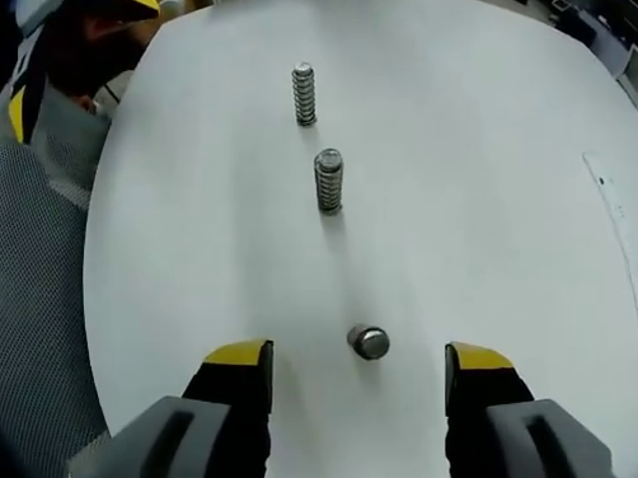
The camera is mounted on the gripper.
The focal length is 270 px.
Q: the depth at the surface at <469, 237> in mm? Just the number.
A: 177
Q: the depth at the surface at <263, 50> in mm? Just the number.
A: 255
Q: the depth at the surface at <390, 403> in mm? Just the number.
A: 144
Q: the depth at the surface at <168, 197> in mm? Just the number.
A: 197
